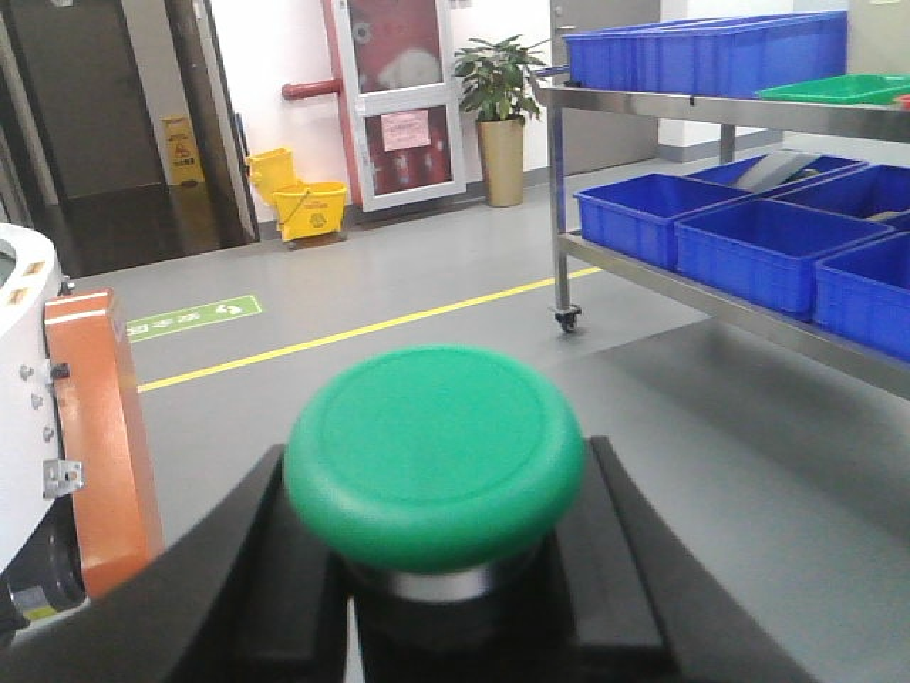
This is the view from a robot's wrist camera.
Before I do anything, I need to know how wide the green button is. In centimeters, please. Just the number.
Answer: 3.6
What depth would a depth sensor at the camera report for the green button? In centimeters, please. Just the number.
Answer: 8.3
